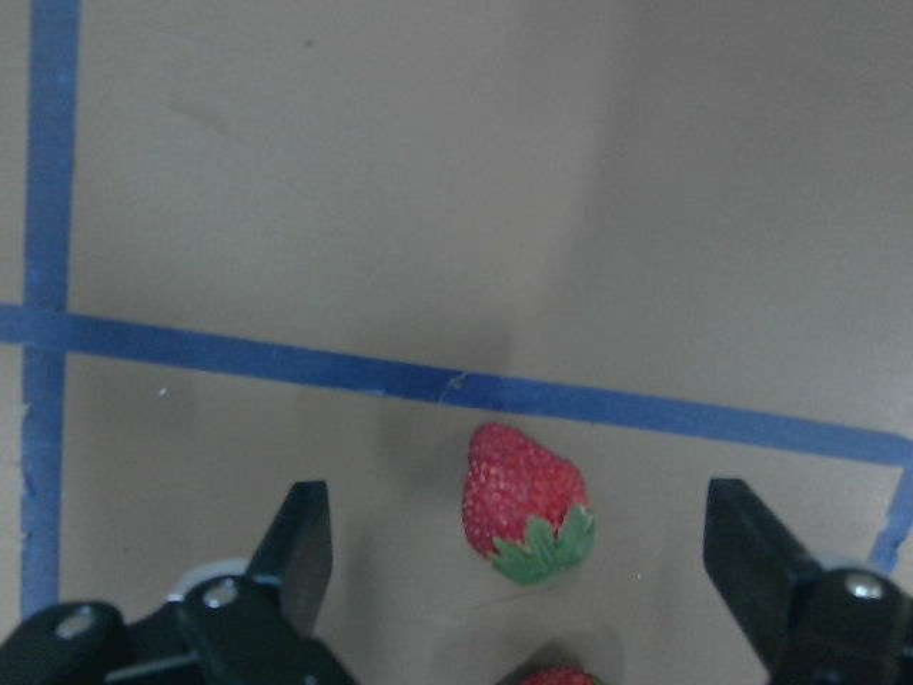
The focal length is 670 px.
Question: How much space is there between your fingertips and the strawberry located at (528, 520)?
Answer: 0.5 cm.

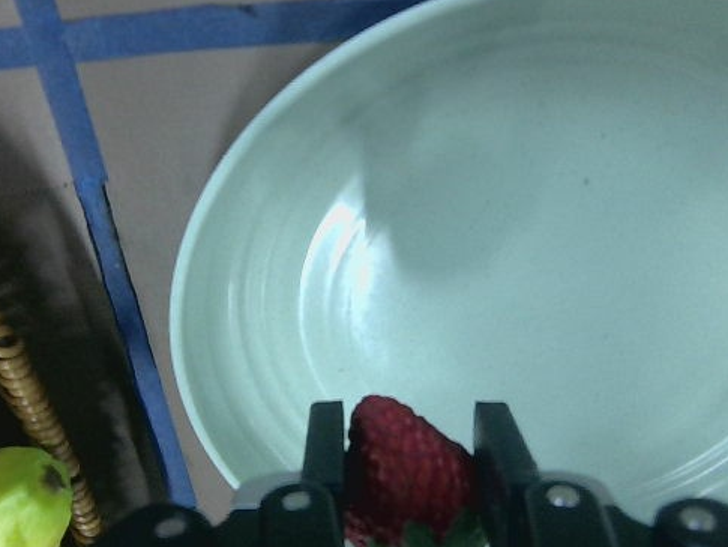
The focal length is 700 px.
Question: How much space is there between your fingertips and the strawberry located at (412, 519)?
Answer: 2.5 cm.

